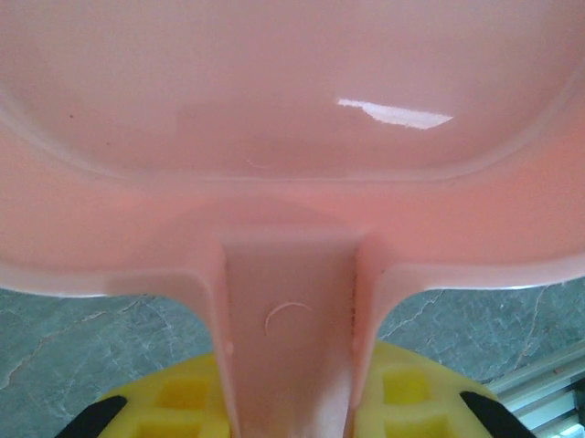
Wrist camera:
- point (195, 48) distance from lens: 2.9 inches
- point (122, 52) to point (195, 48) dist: 0.6 inches
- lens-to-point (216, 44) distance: 2.8 inches
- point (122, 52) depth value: 2.9 inches
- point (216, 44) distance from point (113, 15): 0.8 inches
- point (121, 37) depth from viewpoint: 2.8 inches
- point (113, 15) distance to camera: 2.8 inches
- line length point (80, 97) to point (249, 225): 1.9 inches
